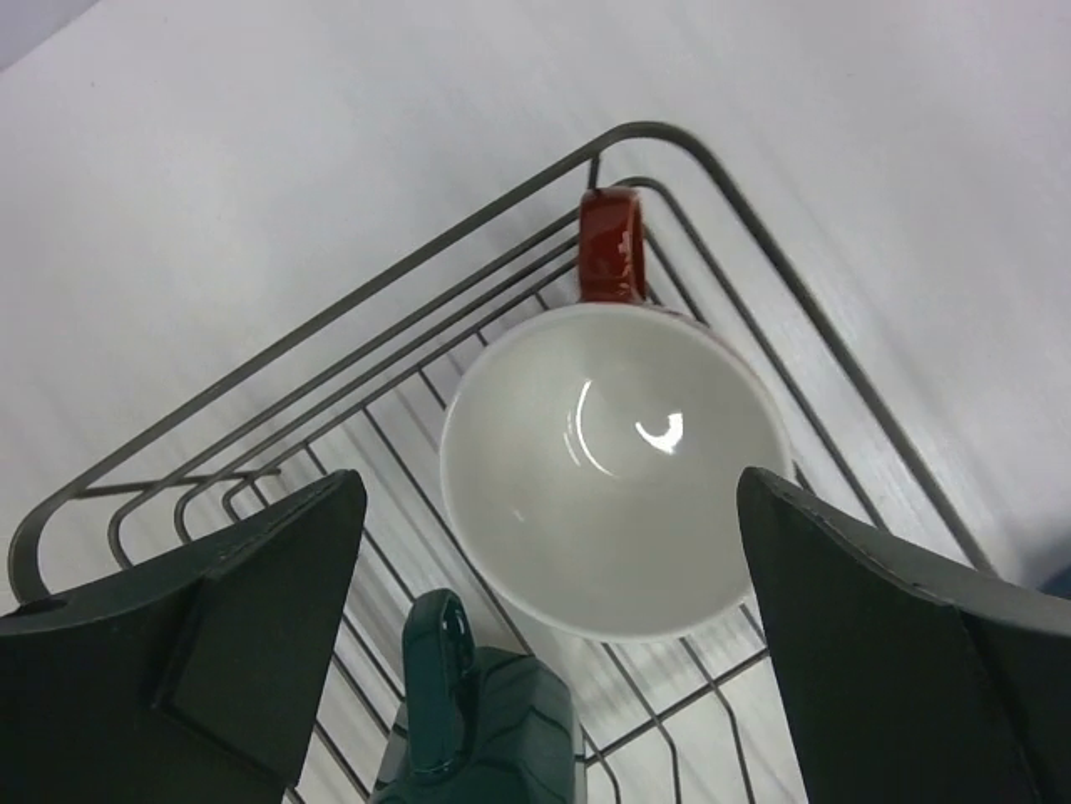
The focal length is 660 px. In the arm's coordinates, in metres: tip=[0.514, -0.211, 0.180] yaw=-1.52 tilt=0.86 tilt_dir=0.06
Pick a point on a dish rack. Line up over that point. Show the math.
Dish rack: at (365, 414)
Going straight down, the gripper lands at: (556, 443)
Error right in the picture ≈ -0.087 m
Error up in the picture ≈ 0.013 m
Picture right, in the arm's axes = (cos(yaw), sin(yaw)) = (cos(-1.52), sin(-1.52)) = (0.051, -0.999)
Picture up, in the arm's axes = (-sin(yaw), cos(yaw)) = (0.999, 0.051)
Move = error right × picture right + error up × picture up = -0.087 × (0.051, -0.999) + 0.013 × (0.999, 0.051) = (0.009, 0.088) m
New position = tip + move = (0.514, -0.211) + (0.009, 0.088) = (0.523, -0.123) m
Distance to move = √(0.009² + 0.088²) = 0.088 m
Lined up before moving (within 0.02 m)? 0.088 ≥ 0.02, so no
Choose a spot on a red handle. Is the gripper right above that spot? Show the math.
Red handle: at (611, 221)
Going straight down, the gripper lands at: (556, 443)
Error right in the picture ≈ 0.019 m
Error up in the picture ≈ 0.075 m
Picture right, in the arm's axes = (cos(yaw), sin(yaw)) = (cos(-1.52), sin(-1.52)) = (0.051, -0.999)
Picture up, in the arm's axes = (-sin(yaw), cos(yaw)) = (0.999, 0.051)
Move = error right × picture right + error up × picture up = 0.019 × (0.051, -0.999) + 0.075 × (0.999, 0.051) = (0.076, -0.015) m
New position = tip + move = (0.514, -0.211) + (0.076, -0.015) = (0.590, -0.226) m
Distance to move = √(0.076² + (-0.015)²) = 0.077 m
Lined up (within 0.02 m)? 0.077 ≥ 0.02, so no
